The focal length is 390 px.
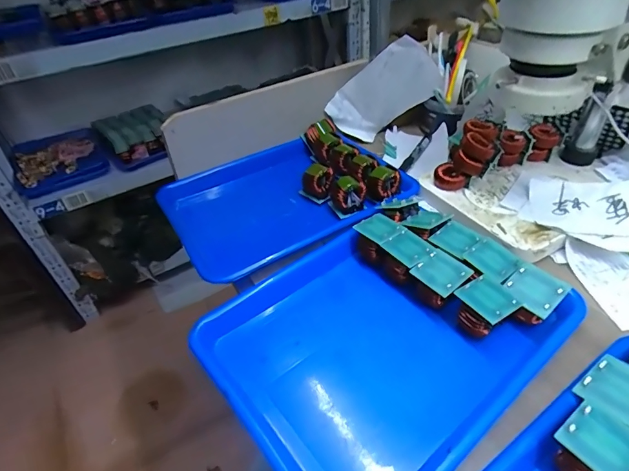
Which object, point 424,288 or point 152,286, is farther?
point 152,286

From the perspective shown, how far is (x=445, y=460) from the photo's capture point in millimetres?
284

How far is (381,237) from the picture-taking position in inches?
17.58

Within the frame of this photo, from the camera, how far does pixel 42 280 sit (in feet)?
4.480

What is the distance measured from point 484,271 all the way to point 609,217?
202mm

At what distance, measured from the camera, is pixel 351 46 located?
1390 mm

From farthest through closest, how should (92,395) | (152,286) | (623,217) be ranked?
(152,286), (92,395), (623,217)

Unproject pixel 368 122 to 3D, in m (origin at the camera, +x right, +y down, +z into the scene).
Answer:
(0.103, -0.214, 0.737)

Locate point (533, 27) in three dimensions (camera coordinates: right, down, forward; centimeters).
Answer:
(21.4, -20.4, 37.9)

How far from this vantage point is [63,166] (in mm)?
1194

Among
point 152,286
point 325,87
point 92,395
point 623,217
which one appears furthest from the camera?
point 152,286

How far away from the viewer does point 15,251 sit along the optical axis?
1.170m

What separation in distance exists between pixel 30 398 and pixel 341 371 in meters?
1.293

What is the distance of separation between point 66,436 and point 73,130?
1.014 m

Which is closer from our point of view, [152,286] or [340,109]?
[340,109]

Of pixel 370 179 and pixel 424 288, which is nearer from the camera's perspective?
pixel 424 288

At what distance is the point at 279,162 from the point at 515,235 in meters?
0.387

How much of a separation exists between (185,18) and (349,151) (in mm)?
728

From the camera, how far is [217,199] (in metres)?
0.655

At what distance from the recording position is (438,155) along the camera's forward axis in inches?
27.43

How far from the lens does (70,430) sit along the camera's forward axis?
4.114 feet

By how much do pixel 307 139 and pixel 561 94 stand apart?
15.62 inches

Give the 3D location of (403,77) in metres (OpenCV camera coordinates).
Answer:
(0.156, -0.276, 0.676)
